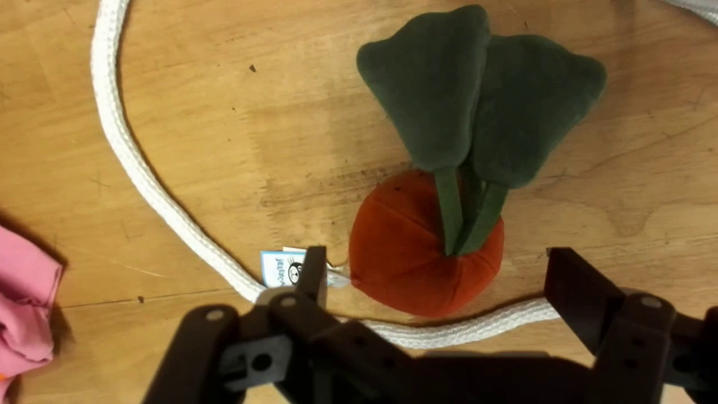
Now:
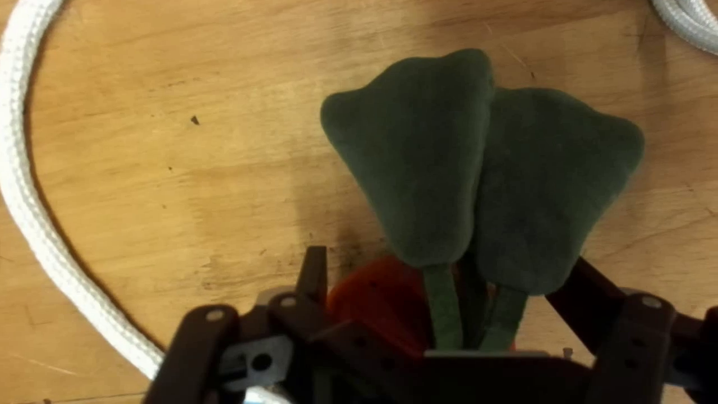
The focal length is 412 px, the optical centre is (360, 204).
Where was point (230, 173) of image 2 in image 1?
[281, 111]
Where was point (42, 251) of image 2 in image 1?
[137, 176]
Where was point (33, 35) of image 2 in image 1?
[123, 1]
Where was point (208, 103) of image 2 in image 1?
[263, 54]
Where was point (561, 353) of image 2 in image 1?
[544, 251]
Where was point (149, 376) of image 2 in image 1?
[222, 275]
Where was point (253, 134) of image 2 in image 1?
[299, 79]
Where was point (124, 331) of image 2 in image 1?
[201, 239]
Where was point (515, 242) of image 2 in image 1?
[500, 149]
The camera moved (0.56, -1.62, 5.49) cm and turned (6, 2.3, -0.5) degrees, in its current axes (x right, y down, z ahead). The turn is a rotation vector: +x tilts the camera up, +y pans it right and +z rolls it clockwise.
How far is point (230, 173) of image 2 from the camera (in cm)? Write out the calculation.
In image 1: (281, 111)
Lens distortion: small
Corrected for the turn = (281, 111) rotated by (-6, -2.3, 0.5) degrees = (266, 154)
Disparity in x = 266 − 230 = 36 px
Pixels from centre = 266 − 360 = -94 px
Depth = (focal length × move right − pixels from centre × move ahead) ÷ disparity = (412 × 0.56 − (-94) × 5.49) ÷ 36 = (230.72 − (-516.06)) ÷ 36 = 746.78 ÷ 36 = 20.7 cm
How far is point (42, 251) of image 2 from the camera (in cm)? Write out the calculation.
In image 1: (137, 176)
Lens distortion: small
Corrected for the turn = (137, 176) rotated by (-6, -2.3, 0.5) degrees = (116, 217)
Disparity in x = 116 − 42 = 74 px
Pixels from centre = 116 − 360 = -244 px
Depth = (focal length × move right − pixels from centre × move ahead) ÷ disparity = (412 × 0.56 − (-244) × 5.49) ÷ 74 = (230.72 − (-1339.56)) ÷ 74 = 1570.28 ÷ 74 = 21.2 cm
